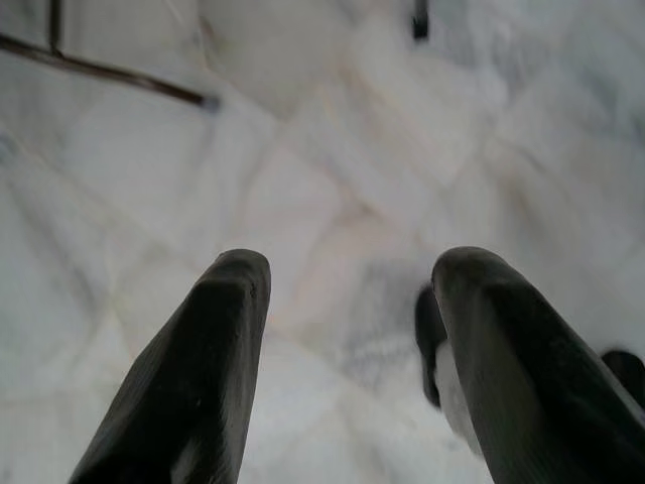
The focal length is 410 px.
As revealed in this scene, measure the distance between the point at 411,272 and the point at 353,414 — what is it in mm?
236

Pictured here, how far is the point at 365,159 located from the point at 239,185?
0.670 feet

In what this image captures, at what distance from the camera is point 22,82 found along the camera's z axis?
0.825 metres

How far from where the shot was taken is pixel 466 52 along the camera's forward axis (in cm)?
63.3

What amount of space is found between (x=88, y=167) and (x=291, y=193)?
0.404 meters

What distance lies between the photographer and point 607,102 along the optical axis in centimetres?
61.9

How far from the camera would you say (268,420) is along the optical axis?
642mm

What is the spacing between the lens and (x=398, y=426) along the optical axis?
62.7 centimetres

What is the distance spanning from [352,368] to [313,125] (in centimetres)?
38.3

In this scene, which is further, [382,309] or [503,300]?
[382,309]

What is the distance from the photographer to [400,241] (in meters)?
0.632

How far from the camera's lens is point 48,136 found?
802 millimetres

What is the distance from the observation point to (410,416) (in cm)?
62.5

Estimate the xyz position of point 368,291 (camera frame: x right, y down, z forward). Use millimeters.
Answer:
(64, 78, 633)

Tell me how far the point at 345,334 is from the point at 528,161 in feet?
1.255

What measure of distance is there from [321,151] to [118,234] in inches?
14.76

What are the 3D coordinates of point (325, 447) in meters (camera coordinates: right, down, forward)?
(-0.002, 0.319, 0.636)

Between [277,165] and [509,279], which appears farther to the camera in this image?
[277,165]

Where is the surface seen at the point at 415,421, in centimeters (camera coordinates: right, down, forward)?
(13.6, 27.5, 62.4)

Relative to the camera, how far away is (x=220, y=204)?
2.182ft

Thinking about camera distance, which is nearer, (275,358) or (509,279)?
(509,279)
